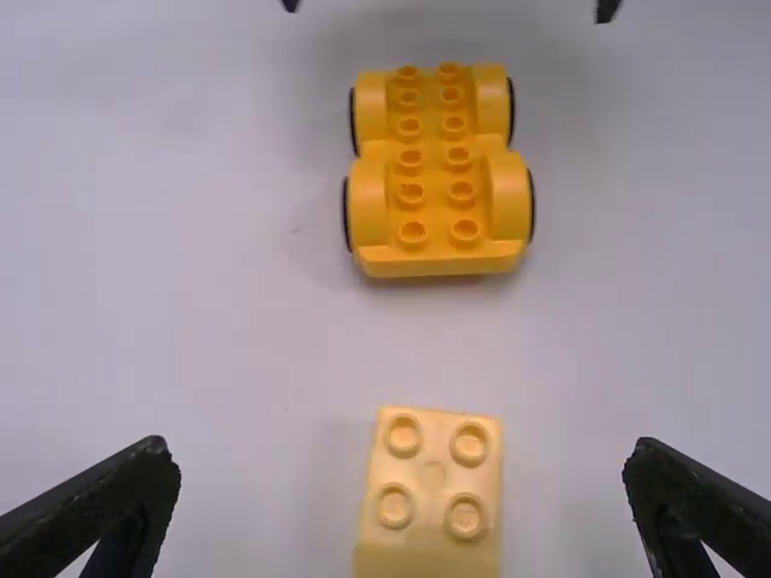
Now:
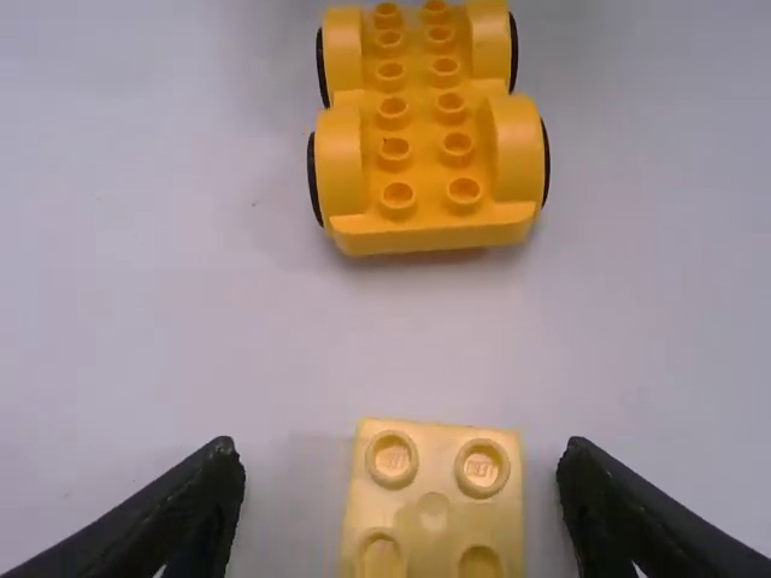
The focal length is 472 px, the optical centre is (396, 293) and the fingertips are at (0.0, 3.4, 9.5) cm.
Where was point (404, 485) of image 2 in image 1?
[411, 455]
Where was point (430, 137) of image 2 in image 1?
[440, 184]
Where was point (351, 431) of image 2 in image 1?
[371, 416]
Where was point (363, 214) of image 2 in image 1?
[384, 246]
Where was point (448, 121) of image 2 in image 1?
[455, 170]
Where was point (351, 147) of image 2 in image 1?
[377, 192]
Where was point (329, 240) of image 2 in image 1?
[356, 264]
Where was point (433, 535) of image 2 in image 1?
[432, 492]
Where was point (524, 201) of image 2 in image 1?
[513, 239]
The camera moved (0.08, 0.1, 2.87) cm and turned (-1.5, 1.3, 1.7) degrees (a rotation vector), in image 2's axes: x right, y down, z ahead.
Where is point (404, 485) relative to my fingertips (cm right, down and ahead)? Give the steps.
In image 1: (411, 455)
Lens distortion: small
With the camera's turn undone = (411, 455) rotated by (1.5, -1.3, -1.7) degrees = (405, 441)
Shift in y = 441 - 485 = -44 px
Pixels from centre = 441 - 293 = 148 px
Depth = (focal length * move down - pixels from centre * move ahead) / shift = (472 * 0.1 - 148 * 2.87) / (-44) = (47.2 - 424.76) / (-44) = -377.56 / (-44) = 8.6 cm
Right of the camera = (x - centre x) * depth / focal length = (404 - 396) * 8.6 / 472 = 0.1 cm
Down from the camera = (y - centre y) * depth / focal length = (485 - 293) * 8.6 / 472 = 3.5 cm
From the fingertips = (right, down, depth) - fingertips = (0.1, 3.5, 8.6) - (0.0, 3.4, 9.5) = (0.1, 0.1, -0.9) cm
Would closing now pinch that exact spot? yes
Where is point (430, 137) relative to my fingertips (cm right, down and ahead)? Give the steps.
In image 1: (440, 184)
Lens distortion: small
With the camera's turn undone = (440, 184) rotated by (1.5, -1.3, -1.7) degrees = (426, 170)
Shift in y = 170 - 137 = 33 px
Pixels from centre = 170 - 293 = -123 px
Depth = (focal length * move down - pixels from centre * move ahead) / shift = (472 * 0.1 - (-123) * 2.87) / 33 = (47.2 - (-353.01)) / 33 = 400.21 / 33 = 12.1 cm
Right of the camera = (x - centre x) * depth / focal length = (430 - 396) * 12.1 / 472 = 0.9 cm
Down from the camera = (y - centre y) * depth / focal length = (137 - 293) * 12.1 / 472 = -4.0 cm
From the fingertips = (right, down, depth) - fingertips = (0.9, -4.0, 12.1) - (0.0, 3.4, 9.5) = (0.9, -7.4, 2.6) cm
Would closing now pinch that exact spot? no
